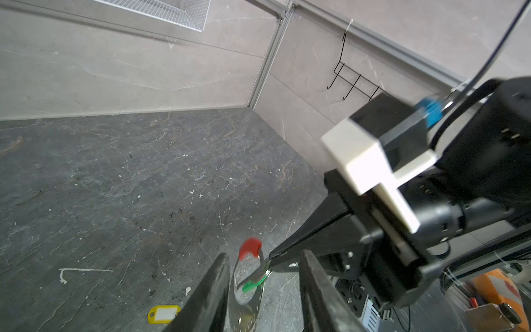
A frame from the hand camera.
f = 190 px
Compute the displacement from the fingertips to the yellow-tagged key in the end-effector frame. -> 16.5 cm to the left, 25.7 cm down, 10.2 cm forward.
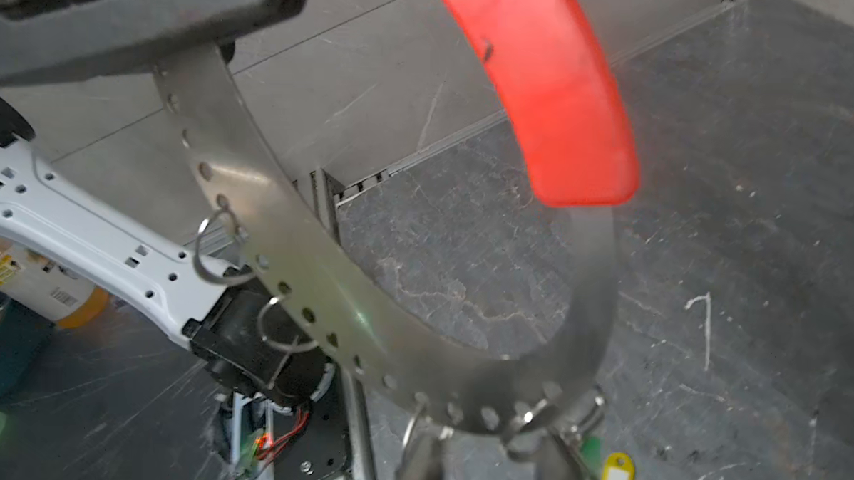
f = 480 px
Compute the displacement from the fingertips to the yellow-tagged key in the end-effector frame. -> 10.0 cm to the right, 26.7 cm down, 16.8 cm forward.
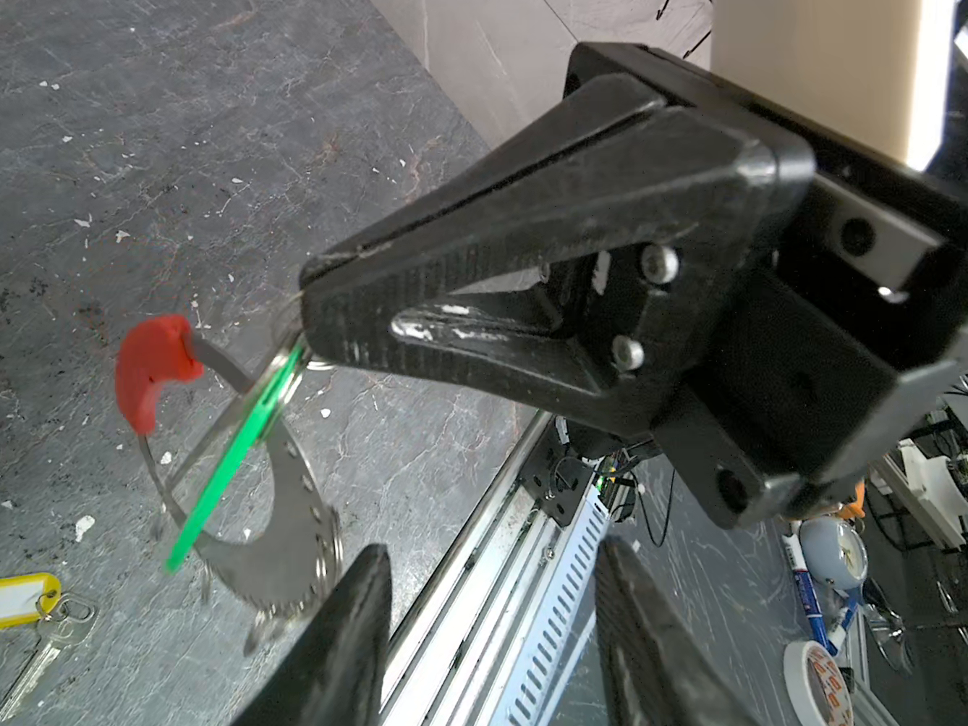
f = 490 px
Compute the displacement from the fingertips to the small silver metal key in the end-effector frame. -> 23.3 cm to the left, 18.5 cm down, 10.1 cm forward.
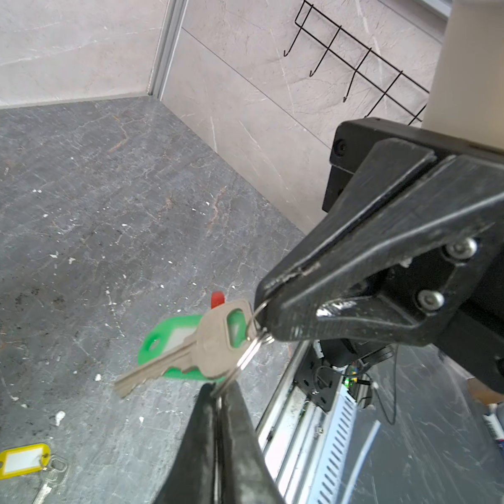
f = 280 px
Compute the displacement from the fingertips to the yellow tag in the end-effector frame. -> 19.4 cm to the left, 22.2 cm down, 9.9 cm forward.
